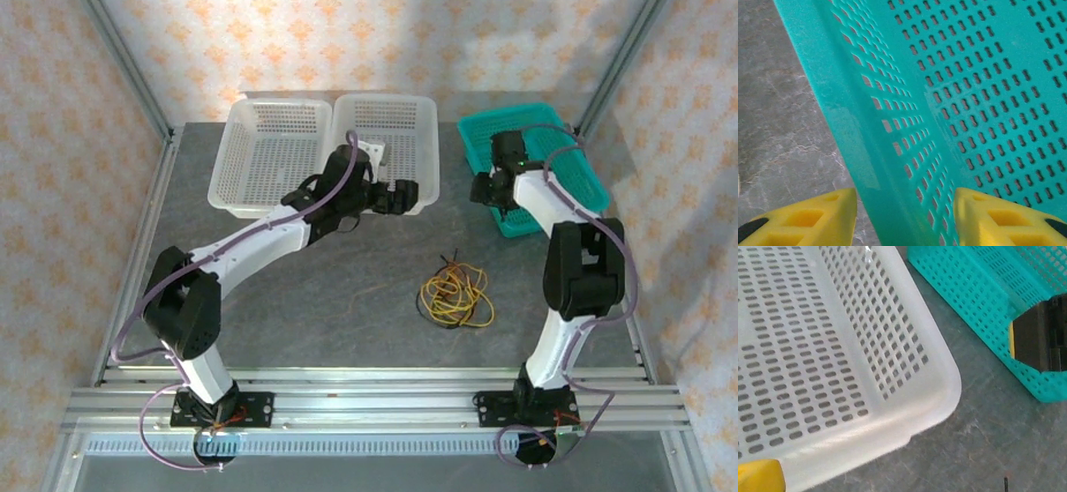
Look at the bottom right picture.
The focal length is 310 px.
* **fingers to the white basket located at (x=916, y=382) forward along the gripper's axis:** 16cm
